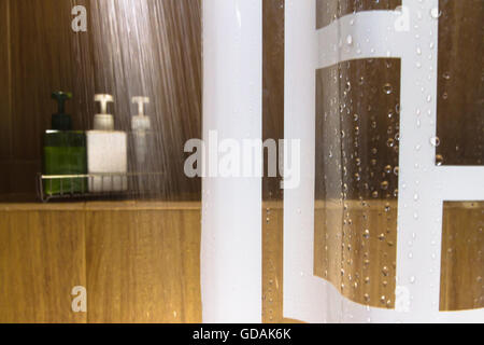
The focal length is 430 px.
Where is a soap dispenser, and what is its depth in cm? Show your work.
Position in the image: (63, 153)
Endpoints: (61, 92), (66, 193)
Span in the image = √((66 − 61)² + (193 − 92)²) = 101 px
Actual span ≈ 19.4 cm
Distance = focal length × actual span ÷ span in the image = 430 × 19.4 ÷ 101 = 82.6 cm
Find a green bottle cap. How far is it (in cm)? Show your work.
Position in the image: (60, 114)
Endpoints: (60, 91), (61, 129)
Span in the image = √((61 − 60)² + (129 − 91)²) = 38 px
Actual span ≈ 7.5 cm
Distance = focal length × actual span ÷ span in the image = 430 × 7.5 ÷ 38 = 84.9 cm
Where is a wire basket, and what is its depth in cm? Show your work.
Position in the image: (97, 185)
Endpoints: (38, 188), (160, 182)
Span in the image = √((160 − 38)² + (188 − 182)²) = 122 px
Actual span ≈ 23.3 cm
Distance = focal length × actual span ÷ span in the image = 430 × 23.3 ÷ 122 = 82.1 cm
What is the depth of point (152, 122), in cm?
84.4
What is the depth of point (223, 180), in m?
0.703
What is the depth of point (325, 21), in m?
0.698
